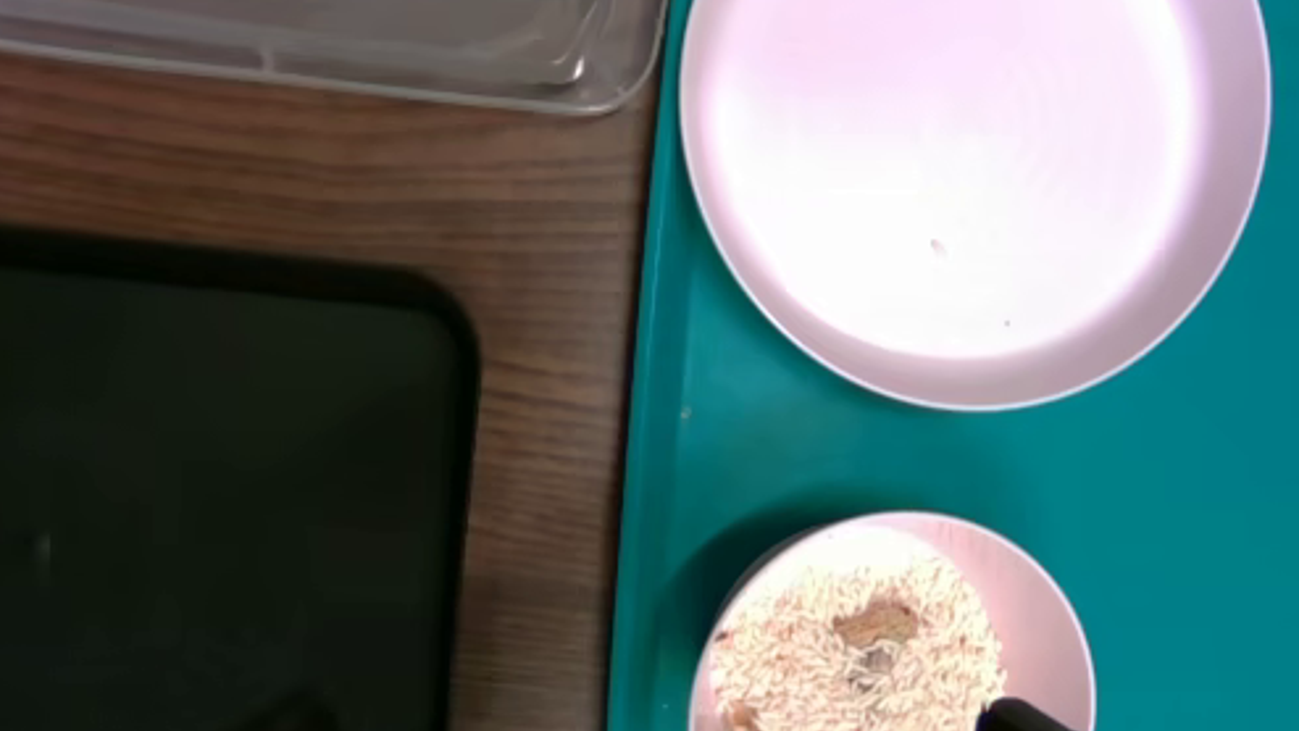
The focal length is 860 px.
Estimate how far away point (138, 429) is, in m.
0.259
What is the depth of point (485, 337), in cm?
27.1
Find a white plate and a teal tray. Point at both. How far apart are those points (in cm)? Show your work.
White plate: pixel (979, 117), depth ≈ 27.5 cm
Teal tray: pixel (1181, 485), depth ≈ 29.4 cm
Difference across the image ≈ 14.3 cm
Depth difference = 29.4 - 27.5 = 1.9 cm
Distance = √(difference across the image² + depth difference²) = √(14.3² + 1.9²) = 14.4 cm
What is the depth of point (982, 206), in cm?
27.7
